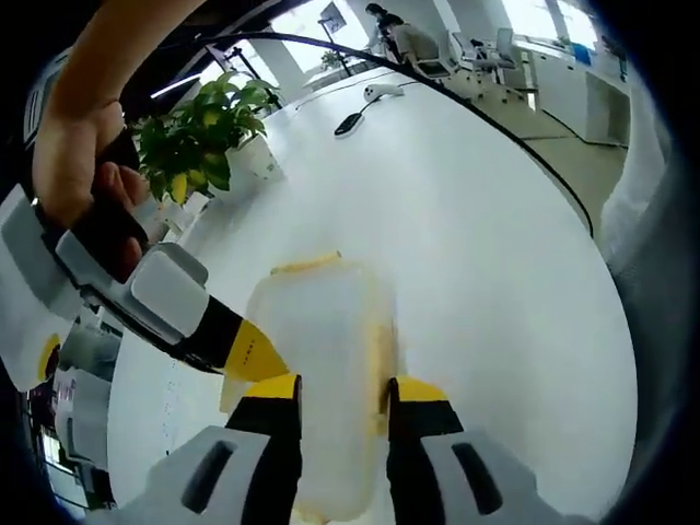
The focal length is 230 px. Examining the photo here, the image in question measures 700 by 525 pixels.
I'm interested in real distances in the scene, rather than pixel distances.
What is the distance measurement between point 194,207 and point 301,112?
2.141 ft

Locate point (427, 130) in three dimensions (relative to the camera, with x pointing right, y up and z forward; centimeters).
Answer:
(14.9, 25.9, 35.1)

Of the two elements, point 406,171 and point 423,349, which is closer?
point 423,349

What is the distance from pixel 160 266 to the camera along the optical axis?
0.220 feet

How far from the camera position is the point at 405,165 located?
31.4 centimetres

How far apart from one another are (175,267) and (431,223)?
9.27 inches

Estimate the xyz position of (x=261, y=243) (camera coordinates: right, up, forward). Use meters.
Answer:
(-0.137, 0.045, 0.358)

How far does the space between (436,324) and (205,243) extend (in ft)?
1.74

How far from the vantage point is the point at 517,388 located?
0.395 ft

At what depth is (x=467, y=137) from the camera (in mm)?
297

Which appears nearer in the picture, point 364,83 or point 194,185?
point 194,185

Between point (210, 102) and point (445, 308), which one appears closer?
point (445, 308)

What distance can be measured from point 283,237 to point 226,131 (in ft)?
0.88

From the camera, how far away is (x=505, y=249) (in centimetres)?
18.3

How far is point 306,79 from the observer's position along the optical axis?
3.46 meters

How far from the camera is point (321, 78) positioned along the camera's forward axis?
204.0 cm

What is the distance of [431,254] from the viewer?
218 mm
